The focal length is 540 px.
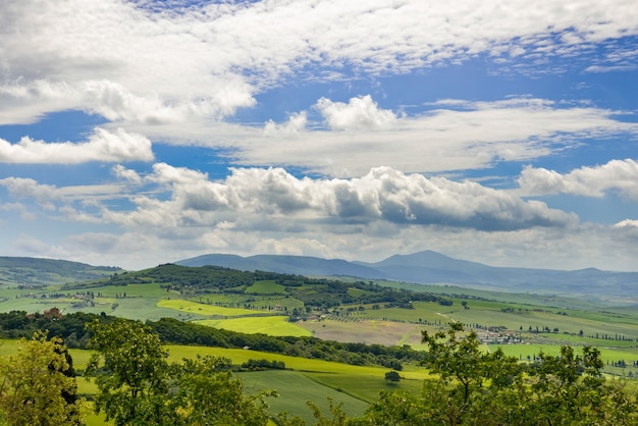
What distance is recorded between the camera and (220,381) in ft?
139

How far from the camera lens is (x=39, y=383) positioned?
164ft

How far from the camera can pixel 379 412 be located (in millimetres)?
43250

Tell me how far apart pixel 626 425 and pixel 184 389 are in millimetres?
32154

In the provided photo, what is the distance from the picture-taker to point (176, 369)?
47.2 m

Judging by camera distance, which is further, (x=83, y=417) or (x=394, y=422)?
(x=83, y=417)

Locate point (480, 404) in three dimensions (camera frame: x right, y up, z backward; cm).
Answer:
(1265, -1496, -4241)

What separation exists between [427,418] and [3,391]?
3896cm

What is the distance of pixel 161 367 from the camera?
4672 centimetres

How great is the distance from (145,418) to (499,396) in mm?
27483

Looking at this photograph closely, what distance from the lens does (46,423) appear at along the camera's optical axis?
49031mm

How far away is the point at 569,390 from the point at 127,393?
118 ft

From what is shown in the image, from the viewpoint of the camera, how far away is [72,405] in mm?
48531

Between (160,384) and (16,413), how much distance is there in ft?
43.5

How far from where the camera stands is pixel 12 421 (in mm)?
47500

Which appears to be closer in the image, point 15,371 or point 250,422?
point 250,422

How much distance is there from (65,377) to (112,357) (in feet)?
34.4

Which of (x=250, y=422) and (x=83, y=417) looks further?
(x=83, y=417)

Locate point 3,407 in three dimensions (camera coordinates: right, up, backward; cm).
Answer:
(-2775, -1708, -4766)

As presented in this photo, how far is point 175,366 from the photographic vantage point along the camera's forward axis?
155ft

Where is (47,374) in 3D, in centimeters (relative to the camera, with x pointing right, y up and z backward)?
(-2543, -1512, -5072)
